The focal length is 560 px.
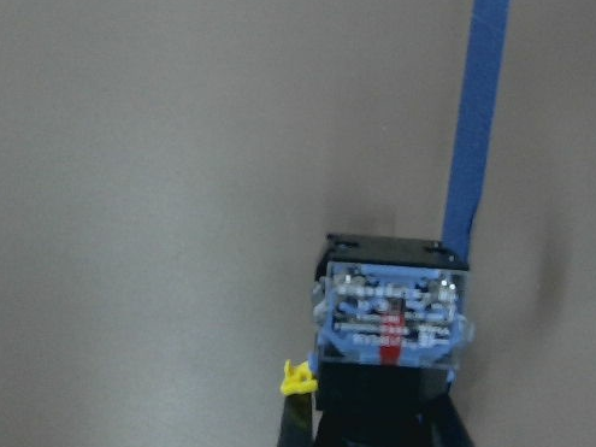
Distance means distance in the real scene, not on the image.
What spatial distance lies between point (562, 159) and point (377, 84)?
57 millimetres

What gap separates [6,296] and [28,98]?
6.2 cm

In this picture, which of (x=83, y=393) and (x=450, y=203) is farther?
(x=83, y=393)

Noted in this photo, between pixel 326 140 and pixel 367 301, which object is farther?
pixel 326 140

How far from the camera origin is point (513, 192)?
0.158 meters

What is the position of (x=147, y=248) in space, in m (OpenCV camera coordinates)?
(-0.046, 0.008, 0.173)

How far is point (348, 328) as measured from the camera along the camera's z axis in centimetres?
13.2

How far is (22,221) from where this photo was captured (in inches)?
6.94

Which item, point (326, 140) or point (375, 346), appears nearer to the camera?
point (375, 346)

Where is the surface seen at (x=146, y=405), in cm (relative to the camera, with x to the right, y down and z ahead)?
(-4.8, 5.8, 18.0)

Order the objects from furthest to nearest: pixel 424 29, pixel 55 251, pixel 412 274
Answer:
pixel 55 251, pixel 424 29, pixel 412 274

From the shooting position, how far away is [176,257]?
0.172 m

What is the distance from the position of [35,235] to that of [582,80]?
0.167 m

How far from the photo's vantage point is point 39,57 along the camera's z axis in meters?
0.168

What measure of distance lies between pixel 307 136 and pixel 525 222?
0.068 metres

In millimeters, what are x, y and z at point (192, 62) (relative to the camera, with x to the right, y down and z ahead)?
(-31, -47, 164)

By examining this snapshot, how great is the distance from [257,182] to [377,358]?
0.064 meters

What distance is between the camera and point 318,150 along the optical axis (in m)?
0.163

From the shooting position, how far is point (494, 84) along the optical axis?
6.10 inches

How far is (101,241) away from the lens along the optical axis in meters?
0.174

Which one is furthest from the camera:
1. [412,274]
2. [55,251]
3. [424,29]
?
[55,251]

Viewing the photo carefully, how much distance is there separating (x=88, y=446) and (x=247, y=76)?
129mm

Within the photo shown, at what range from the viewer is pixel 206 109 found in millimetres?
165
